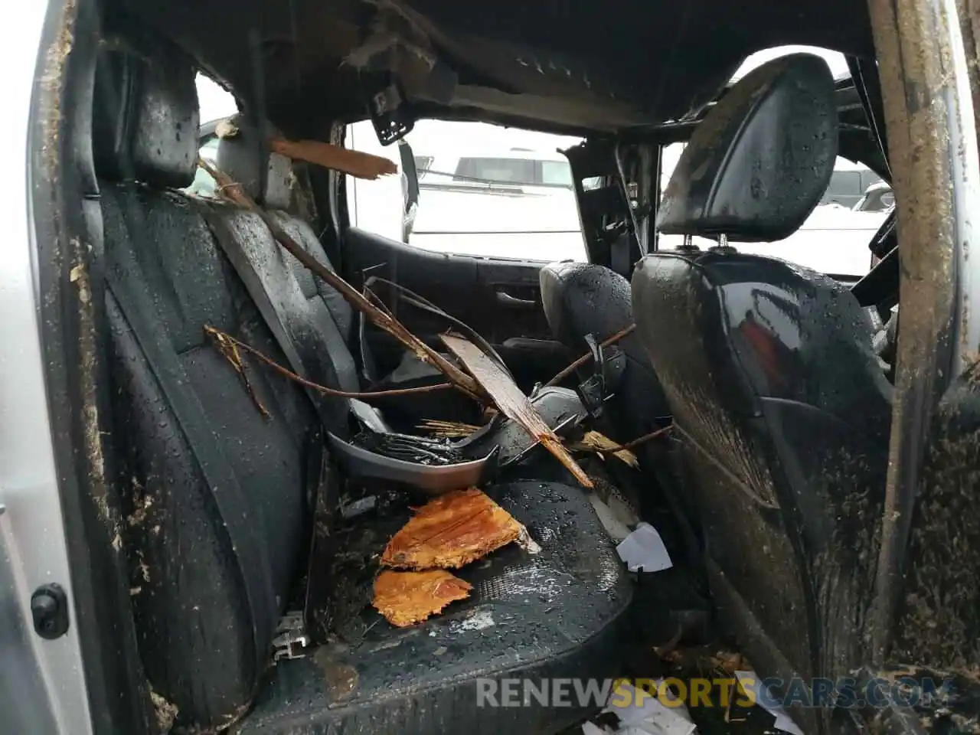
To grasp the white paper scrap seen at (644, 550), what opening width is needed? 9 cm.
how far away is the headrest seen at (756, 156) from the camera in this shot 119 cm.
The black leather seat seen at (769, 378) and the white paper scrap seen at (644, 550): which is further from the camera? The white paper scrap.
Roughly how long would you say the headrest seen at (756, 156) is? 28 cm.
How far into the scene is the wooden stick seen at (348, 288), counting from the camera? 179 cm.
